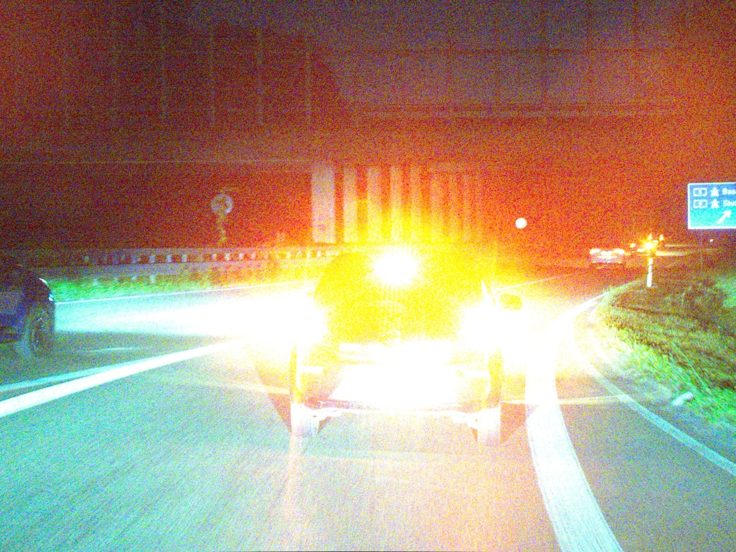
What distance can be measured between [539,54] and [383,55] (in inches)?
259

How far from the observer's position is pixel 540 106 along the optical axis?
6667 cm

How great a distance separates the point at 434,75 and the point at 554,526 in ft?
190

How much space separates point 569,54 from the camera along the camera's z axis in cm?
6669

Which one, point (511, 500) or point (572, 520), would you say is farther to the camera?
point (511, 500)

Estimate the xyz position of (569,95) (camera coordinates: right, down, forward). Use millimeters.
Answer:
(8530, -7577, 66728)

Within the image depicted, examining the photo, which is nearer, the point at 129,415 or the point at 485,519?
the point at 485,519

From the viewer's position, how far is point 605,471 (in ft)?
37.4

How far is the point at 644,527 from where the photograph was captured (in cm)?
921

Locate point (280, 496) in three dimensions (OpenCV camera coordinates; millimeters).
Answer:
(-541, 1355, 9765)

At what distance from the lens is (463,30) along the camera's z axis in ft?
217

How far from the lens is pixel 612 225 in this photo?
62.0 metres

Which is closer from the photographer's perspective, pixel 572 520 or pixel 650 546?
pixel 650 546

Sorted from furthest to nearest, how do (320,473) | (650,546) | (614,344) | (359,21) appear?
1. (359,21)
2. (614,344)
3. (320,473)
4. (650,546)

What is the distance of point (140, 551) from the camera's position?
7.89 meters

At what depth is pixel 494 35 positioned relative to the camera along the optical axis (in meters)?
66.4

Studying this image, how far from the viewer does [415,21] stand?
217ft

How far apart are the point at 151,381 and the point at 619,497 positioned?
26.4 ft

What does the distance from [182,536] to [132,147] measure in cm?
5729

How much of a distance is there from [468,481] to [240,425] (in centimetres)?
327

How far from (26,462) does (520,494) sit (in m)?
3.44

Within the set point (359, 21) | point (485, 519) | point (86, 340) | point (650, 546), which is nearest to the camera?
point (650, 546)

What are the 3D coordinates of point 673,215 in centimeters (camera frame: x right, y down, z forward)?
(1186, -235, 6135)
